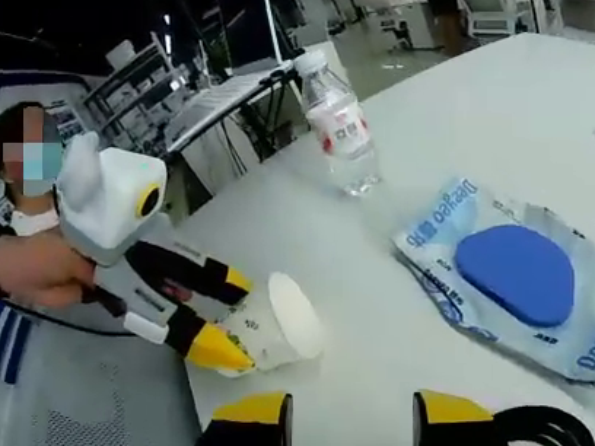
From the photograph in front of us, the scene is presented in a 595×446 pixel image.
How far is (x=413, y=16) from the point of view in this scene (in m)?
3.238

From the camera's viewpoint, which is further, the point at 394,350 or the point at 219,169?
the point at 219,169

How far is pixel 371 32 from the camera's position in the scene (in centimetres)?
414.9

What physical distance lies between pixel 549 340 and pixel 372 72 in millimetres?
3942

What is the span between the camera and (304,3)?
4093 mm

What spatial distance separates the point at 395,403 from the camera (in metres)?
0.175

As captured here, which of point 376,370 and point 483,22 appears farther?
point 483,22

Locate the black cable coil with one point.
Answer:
[549, 437]

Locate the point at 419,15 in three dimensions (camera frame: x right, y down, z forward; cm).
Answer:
(144.2, -279.6, 314.0)

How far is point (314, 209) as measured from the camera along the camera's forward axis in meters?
0.390

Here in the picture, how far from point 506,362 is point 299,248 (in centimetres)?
24.2

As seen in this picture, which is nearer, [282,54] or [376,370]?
[376,370]

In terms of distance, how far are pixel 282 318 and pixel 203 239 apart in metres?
0.308

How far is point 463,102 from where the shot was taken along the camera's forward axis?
0.437 m

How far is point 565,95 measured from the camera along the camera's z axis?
0.336 meters

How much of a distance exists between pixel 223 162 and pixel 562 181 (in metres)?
1.846

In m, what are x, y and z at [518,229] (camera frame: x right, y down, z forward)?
(0.182, 0.001, 0.209)

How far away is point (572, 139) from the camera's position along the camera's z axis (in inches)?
10.41
